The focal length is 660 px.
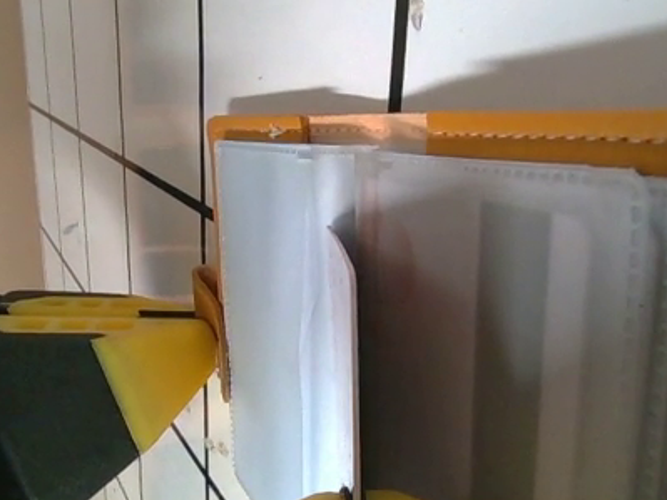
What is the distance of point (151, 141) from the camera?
0.254 m

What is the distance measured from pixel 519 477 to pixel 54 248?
49.7 cm

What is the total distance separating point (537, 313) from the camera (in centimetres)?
8.2

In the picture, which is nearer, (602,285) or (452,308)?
(602,285)

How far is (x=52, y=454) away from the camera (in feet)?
0.570

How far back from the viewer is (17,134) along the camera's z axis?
0.609 meters

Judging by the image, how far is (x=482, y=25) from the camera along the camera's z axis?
0.324 ft

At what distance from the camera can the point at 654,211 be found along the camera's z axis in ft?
0.218

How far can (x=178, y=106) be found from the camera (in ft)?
0.729

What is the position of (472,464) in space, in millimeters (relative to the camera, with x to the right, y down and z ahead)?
(20, 31, 95)

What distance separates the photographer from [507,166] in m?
0.084

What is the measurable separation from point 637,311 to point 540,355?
0.016 m

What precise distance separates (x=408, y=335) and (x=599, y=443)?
38mm

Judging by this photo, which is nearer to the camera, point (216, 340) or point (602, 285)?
point (602, 285)

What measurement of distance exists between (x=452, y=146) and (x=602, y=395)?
0.134 ft

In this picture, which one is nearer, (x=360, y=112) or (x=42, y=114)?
(x=360, y=112)

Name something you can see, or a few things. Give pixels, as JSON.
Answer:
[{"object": "whitish credit card", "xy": [348, 365]}]

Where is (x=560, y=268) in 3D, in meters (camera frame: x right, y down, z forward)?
(0.027, 0.002, 0.078)
